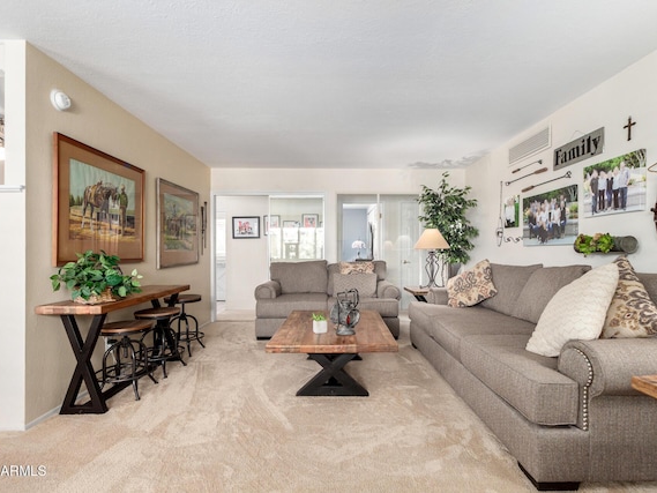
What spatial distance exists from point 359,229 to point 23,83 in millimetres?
4401

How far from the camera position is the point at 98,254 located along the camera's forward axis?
2.67m

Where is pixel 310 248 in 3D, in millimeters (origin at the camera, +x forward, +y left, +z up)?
(5799, 308, -38)

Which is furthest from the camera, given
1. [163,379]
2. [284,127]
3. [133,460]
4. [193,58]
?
[284,127]

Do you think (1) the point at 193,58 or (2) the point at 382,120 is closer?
(1) the point at 193,58

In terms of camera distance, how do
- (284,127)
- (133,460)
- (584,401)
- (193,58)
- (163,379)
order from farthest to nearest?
(284,127) → (163,379) → (193,58) → (133,460) → (584,401)

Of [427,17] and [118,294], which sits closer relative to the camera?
[427,17]

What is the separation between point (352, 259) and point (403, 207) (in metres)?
1.21

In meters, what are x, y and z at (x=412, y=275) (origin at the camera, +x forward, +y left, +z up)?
(5.76, -1.42, -0.48)

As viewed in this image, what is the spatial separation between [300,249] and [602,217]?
411 cm

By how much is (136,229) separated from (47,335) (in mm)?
1286

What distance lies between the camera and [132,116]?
329 cm

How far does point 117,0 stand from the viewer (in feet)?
5.73

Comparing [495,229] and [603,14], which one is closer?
[603,14]

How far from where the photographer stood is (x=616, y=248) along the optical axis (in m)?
2.43

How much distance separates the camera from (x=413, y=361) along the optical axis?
3.25m

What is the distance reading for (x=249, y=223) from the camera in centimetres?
635

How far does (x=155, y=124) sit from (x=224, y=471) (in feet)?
10.6

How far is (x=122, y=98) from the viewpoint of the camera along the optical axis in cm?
293

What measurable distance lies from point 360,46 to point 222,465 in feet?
8.20

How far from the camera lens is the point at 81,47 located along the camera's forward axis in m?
2.19

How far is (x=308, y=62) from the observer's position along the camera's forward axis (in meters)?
2.33

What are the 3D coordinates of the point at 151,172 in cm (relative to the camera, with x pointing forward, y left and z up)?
(367, 187, 78)
